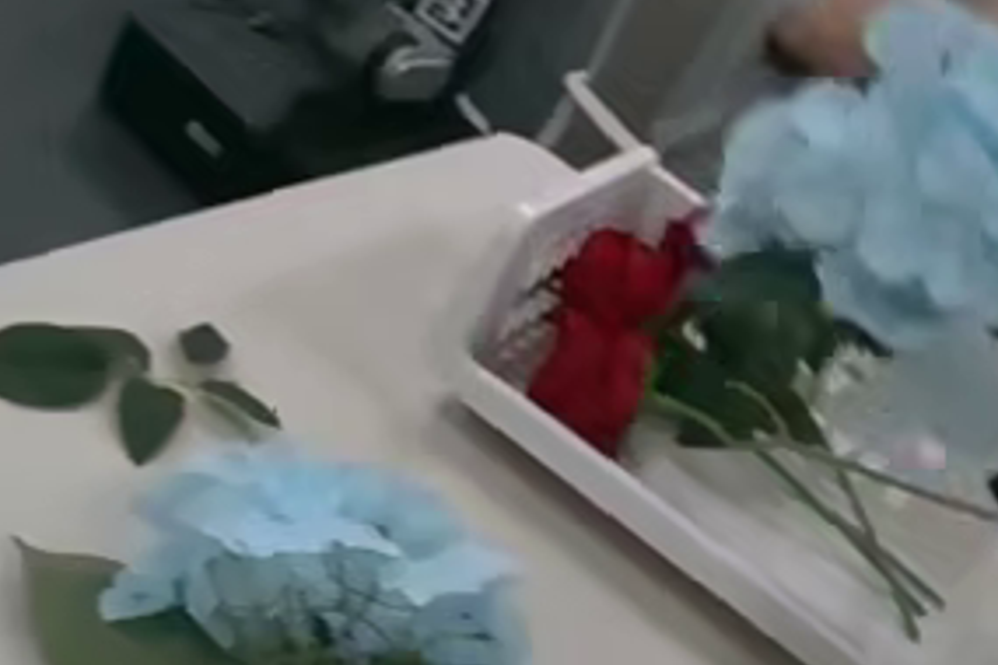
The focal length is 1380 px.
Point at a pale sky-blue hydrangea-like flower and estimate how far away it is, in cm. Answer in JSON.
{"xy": [257, 547], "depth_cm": 47.3}
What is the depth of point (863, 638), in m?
0.805
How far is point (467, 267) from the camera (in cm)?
94.6
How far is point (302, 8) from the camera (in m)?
2.605
